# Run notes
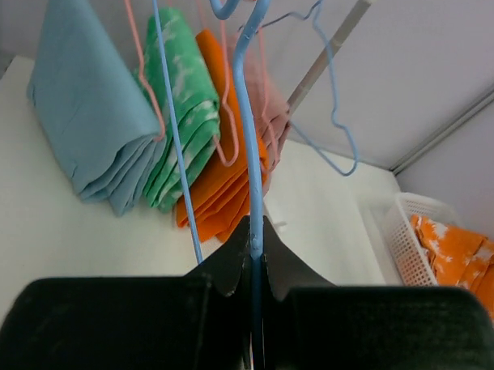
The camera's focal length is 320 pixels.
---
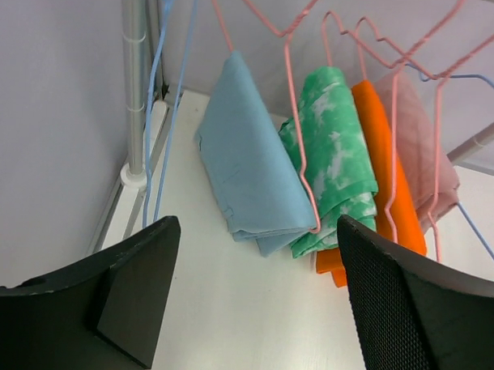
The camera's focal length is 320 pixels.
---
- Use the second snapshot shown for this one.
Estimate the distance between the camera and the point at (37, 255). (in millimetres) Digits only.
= 410
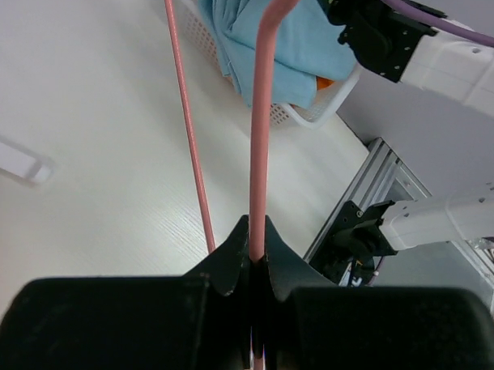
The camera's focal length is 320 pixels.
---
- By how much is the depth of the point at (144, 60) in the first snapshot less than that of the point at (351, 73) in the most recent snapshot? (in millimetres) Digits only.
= 123
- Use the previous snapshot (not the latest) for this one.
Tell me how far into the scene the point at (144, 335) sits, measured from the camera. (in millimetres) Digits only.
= 108
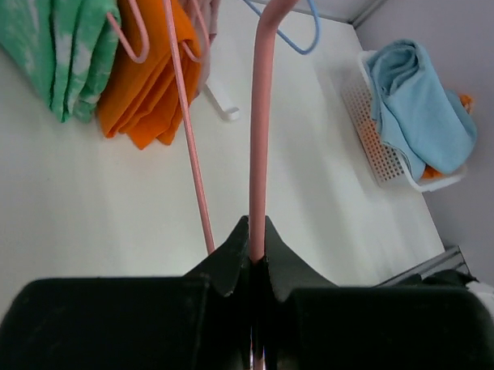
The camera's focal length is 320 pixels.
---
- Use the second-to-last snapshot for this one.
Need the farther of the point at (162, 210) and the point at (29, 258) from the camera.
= point at (162, 210)
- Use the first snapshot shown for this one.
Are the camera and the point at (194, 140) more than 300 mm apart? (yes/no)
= Yes.
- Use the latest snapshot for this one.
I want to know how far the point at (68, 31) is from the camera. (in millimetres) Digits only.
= 278
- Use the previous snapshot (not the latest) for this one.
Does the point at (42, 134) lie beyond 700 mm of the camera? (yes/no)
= No.
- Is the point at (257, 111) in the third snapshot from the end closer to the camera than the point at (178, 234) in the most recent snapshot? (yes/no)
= Yes.
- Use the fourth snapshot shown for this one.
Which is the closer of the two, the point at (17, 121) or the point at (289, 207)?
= point at (17, 121)
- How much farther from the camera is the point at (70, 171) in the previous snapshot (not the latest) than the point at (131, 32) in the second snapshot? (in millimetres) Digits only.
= 146
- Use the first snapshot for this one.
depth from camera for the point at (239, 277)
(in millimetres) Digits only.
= 80
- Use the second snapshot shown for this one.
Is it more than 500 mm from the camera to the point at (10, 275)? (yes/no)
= No.
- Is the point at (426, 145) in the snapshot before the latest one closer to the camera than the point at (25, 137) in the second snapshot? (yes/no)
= No.
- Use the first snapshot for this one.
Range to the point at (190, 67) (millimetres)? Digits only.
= 423
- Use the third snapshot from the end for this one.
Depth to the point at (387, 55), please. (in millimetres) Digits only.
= 574
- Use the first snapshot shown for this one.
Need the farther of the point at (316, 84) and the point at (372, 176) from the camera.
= point at (372, 176)
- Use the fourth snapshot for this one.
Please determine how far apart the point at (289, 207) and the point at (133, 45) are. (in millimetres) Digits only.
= 393
